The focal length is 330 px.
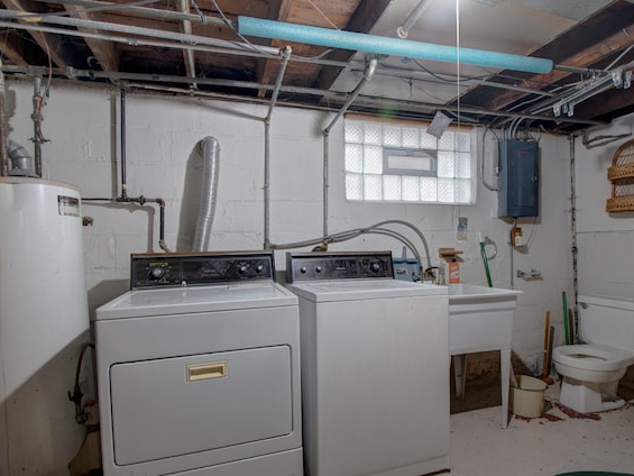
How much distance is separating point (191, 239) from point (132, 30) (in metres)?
1.16

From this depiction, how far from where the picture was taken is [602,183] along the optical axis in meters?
2.78

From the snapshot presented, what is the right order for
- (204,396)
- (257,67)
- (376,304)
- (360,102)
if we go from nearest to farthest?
(204,396) → (376,304) → (257,67) → (360,102)

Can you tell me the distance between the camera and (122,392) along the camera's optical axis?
122cm

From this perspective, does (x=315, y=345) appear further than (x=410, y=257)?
No

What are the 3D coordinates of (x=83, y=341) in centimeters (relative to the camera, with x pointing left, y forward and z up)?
(108, 158, -48)

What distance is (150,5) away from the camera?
1.63m

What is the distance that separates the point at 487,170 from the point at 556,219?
2.76 feet

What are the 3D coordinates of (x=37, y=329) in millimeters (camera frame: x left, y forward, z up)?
(1147, 1407, -376)

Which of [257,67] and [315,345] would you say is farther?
[257,67]

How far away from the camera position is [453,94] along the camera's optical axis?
2.41 m

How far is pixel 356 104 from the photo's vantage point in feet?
8.22

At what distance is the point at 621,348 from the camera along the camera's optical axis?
7.72 feet

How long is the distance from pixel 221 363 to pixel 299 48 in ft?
5.49

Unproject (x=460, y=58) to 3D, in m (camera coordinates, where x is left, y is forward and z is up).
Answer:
(-0.66, 1.52, 0.82)

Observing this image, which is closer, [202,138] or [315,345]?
[315,345]

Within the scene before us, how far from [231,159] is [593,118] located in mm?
2918

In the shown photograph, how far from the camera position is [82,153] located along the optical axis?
80.3 inches

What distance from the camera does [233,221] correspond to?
2.25 metres

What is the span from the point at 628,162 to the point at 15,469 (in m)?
4.24

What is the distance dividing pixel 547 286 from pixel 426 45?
250 centimetres

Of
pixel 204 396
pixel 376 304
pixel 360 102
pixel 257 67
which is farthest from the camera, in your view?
pixel 360 102

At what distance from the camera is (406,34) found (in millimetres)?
1538
